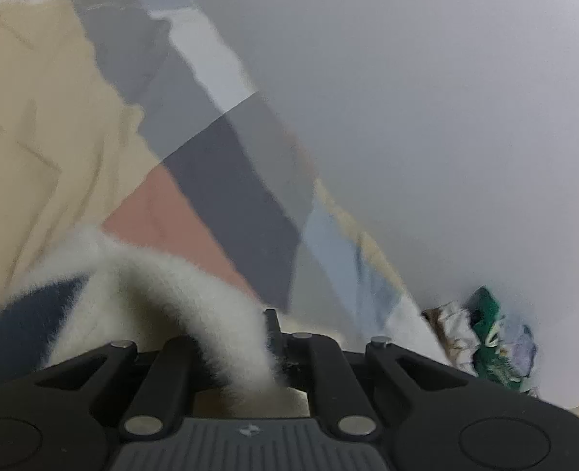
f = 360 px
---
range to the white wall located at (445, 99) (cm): 104.1
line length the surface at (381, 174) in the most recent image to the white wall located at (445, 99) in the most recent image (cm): 33.5
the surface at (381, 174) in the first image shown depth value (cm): 120.5
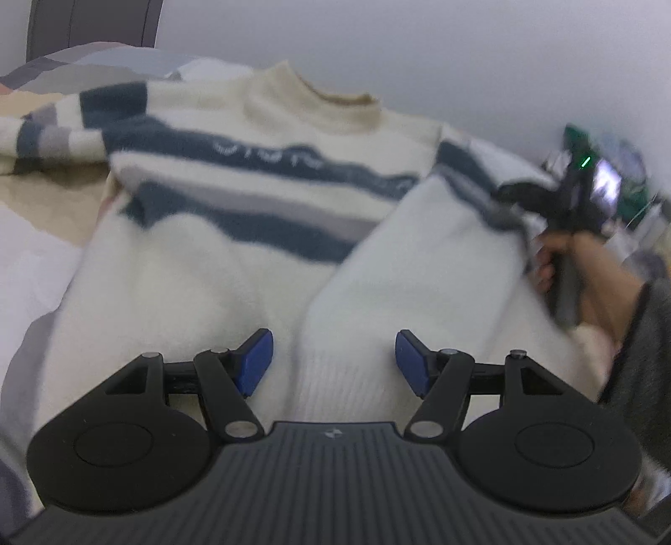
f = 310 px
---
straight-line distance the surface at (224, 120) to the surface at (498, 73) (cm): 115.0
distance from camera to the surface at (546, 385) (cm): 7.6
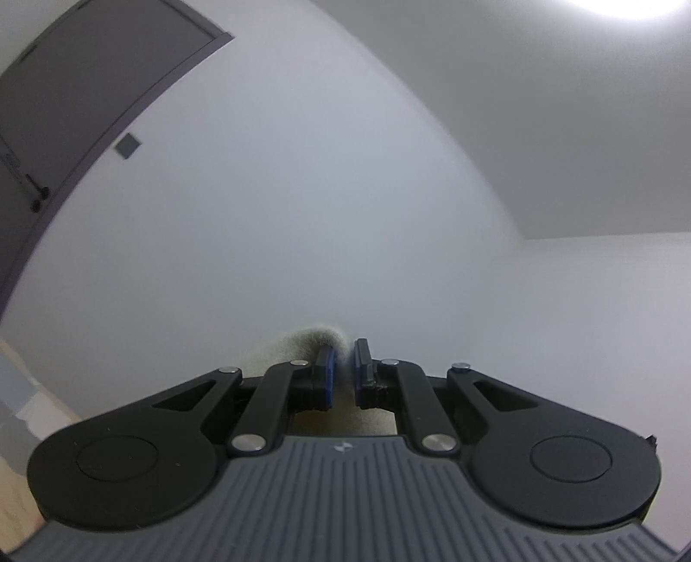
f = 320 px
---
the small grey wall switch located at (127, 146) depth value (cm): 82.7
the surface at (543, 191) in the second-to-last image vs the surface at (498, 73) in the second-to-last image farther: surface at (498, 73) in the second-to-last image
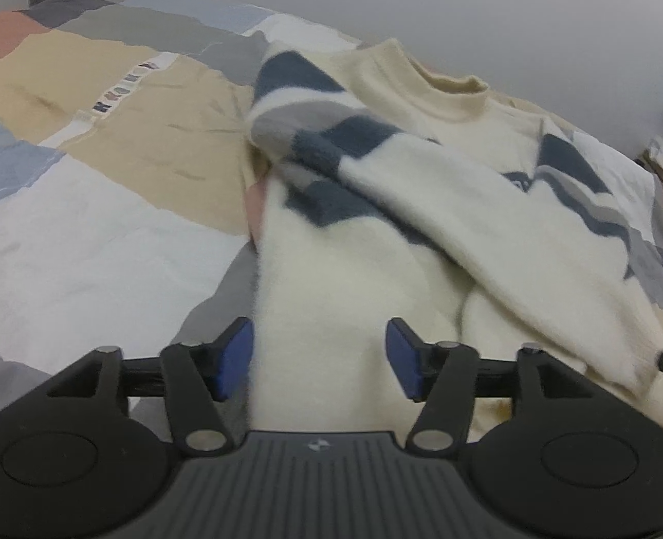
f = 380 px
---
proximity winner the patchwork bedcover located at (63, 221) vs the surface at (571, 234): patchwork bedcover located at (63, 221)
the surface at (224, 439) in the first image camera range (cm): 5.9
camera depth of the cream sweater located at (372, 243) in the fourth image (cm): 25.9
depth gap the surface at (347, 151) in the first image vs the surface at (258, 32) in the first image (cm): 15.9
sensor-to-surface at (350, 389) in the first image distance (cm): 7.5
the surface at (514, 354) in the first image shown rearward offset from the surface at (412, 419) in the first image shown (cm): 116.9
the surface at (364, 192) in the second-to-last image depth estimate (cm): 132.1
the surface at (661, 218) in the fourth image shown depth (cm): 57.4
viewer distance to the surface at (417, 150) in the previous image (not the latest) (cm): 143.1
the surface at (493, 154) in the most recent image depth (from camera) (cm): 50.0
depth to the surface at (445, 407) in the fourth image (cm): 7.6
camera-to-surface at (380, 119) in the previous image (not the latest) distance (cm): 130.7
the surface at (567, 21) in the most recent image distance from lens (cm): 91.4
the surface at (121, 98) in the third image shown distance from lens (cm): 76.9
